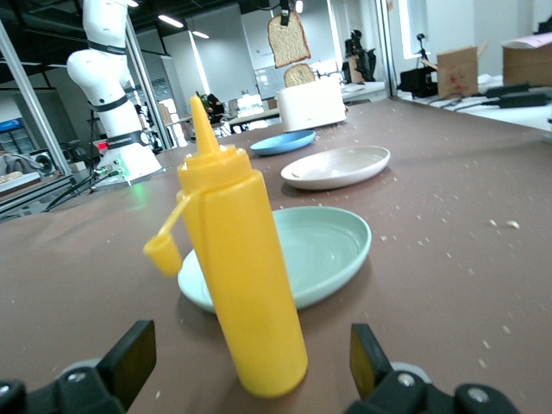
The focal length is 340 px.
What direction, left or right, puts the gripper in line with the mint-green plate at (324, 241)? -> Right
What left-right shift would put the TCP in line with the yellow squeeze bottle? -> Left by 0.6 in
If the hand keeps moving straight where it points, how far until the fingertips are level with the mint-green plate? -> 8.2 in
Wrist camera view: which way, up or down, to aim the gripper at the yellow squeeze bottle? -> Up
